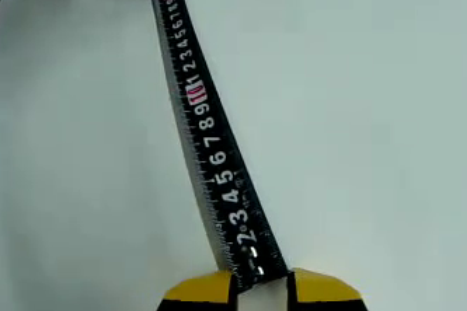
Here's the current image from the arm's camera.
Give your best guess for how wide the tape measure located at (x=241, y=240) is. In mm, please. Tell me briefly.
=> The breadth of the tape measure located at (x=241, y=240) is about 27mm.
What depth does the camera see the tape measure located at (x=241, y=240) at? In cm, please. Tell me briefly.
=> The distance from the camera to the tape measure located at (x=241, y=240) is 12.3cm.
